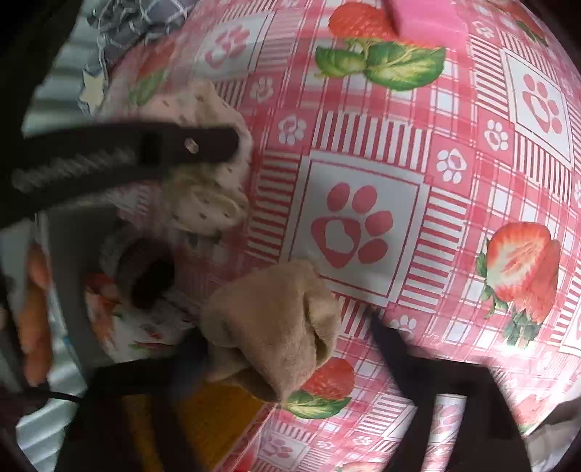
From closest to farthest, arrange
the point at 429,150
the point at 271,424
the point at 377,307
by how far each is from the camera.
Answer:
the point at 429,150
the point at 377,307
the point at 271,424

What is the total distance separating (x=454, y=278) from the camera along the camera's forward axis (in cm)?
9.7

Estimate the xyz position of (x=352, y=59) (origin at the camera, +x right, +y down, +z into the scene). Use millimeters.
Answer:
(36, -113, 95)

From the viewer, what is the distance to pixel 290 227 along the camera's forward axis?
12.5cm

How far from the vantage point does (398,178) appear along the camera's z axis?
10.1cm

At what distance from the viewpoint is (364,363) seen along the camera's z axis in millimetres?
121

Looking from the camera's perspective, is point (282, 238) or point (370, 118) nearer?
point (370, 118)

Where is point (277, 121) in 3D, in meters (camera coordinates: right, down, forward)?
(-0.009, -0.075, 0.118)

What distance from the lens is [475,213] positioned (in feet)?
0.286

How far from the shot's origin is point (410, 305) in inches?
4.23

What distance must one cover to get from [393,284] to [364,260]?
0.021 m

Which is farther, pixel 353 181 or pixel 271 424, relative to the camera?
pixel 271 424

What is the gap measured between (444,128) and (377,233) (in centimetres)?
7.0

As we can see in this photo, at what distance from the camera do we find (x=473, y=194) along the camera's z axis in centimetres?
8.6

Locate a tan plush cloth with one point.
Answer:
[272, 327]

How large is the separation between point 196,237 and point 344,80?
142 mm

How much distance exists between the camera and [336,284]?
0.121 m

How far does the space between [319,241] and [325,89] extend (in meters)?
0.089
